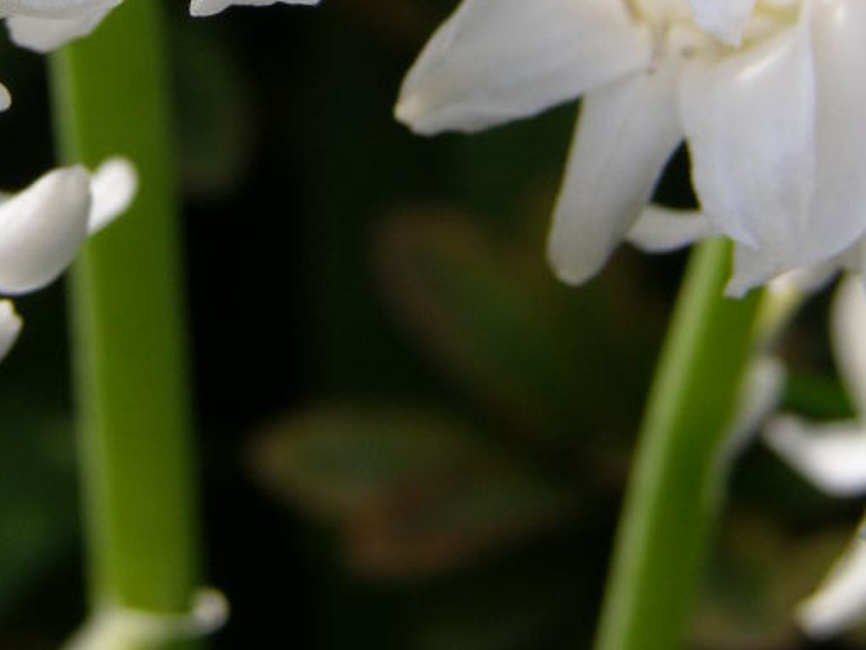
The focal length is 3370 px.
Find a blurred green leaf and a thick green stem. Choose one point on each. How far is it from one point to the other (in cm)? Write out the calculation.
Blurred green leaf: at (407, 485), depth ≈ 17.8 cm
Thick green stem: at (132, 321), depth ≈ 13.3 cm
Gap in the image plane ≈ 2.0 cm
Depth gap = 17.8 - 13.3 = 4.5 cm
Total distance = sqrt(gap in the image plane^2 + depth gap^2) = sqrt(2.0^2 + 4.5^2) = 4.9 cm
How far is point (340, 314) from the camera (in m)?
0.198
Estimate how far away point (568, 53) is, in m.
0.116
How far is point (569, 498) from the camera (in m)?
0.185
